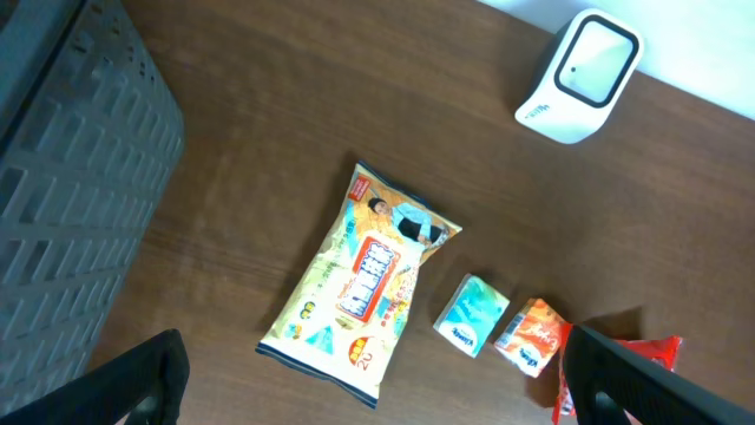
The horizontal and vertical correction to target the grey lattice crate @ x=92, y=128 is 170 mm left and 18 mm up.
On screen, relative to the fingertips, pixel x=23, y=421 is lower.
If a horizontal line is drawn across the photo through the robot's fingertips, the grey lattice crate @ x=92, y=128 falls above it.
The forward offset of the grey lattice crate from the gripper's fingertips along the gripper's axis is 155 mm.
